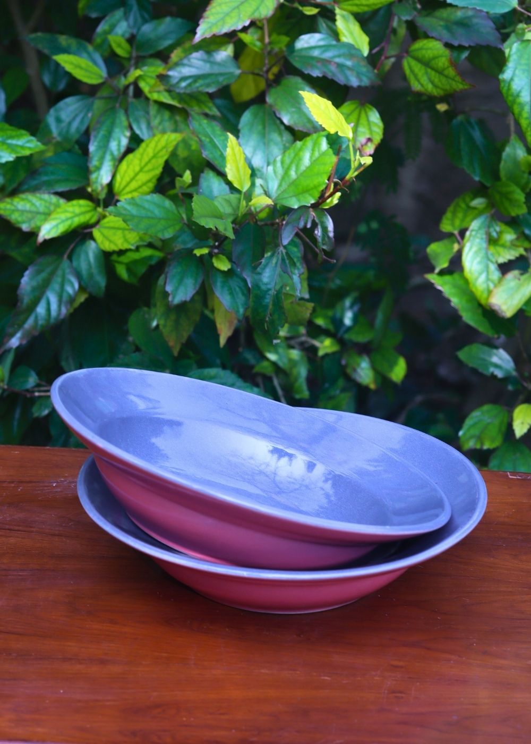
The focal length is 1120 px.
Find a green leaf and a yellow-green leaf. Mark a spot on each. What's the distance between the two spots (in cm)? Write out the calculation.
Green leaf: at (518, 85), depth ≈ 80.5 cm
Yellow-green leaf: at (144, 166), depth ≈ 81.9 cm
Difference in the image plane ≈ 27.7 cm
Depth difference = 81.9 - 80.5 = 1.4 cm
Distance = sqrt(difference in the image plane^2 + depth difference^2) = sqrt(27.7^2 + 1.4^2) = 27.7 cm
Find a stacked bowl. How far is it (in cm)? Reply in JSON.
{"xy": [263, 489], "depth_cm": 61.9}
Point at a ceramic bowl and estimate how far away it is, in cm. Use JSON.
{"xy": [306, 581], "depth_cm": 52.6}
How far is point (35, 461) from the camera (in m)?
0.728
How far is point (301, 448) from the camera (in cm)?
64.3
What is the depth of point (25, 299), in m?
0.836
